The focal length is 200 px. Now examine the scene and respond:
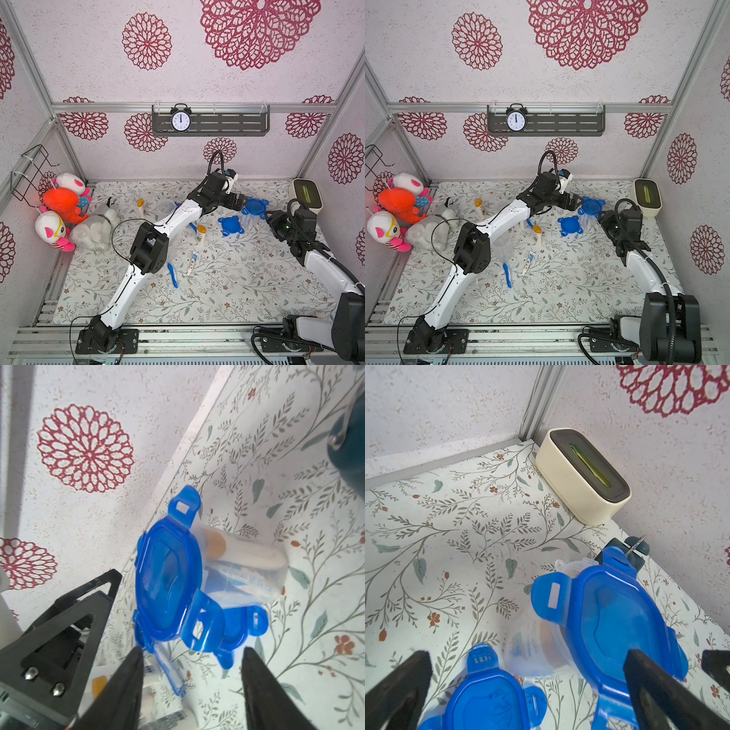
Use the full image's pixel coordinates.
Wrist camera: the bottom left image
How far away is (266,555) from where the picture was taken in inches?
8.02

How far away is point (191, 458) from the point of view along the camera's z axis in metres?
0.409

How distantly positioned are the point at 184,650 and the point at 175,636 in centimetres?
25.4

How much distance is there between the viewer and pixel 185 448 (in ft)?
1.504

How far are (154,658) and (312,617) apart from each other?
338 mm

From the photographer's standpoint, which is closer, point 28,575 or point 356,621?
point 356,621

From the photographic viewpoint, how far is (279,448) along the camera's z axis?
0.817ft

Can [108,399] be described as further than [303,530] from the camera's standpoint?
Yes

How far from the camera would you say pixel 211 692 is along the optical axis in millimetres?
298

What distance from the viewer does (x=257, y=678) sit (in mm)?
74

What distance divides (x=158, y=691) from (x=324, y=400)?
0.502 meters

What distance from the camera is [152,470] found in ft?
1.591

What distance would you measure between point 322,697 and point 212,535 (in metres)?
0.178

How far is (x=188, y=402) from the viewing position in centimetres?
40.1

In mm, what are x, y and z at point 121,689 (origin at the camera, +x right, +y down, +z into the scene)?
(-20, 44, 71)

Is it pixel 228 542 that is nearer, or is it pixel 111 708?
pixel 111 708

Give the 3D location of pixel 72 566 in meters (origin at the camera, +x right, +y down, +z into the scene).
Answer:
(-0.330, 0.052, 0.636)
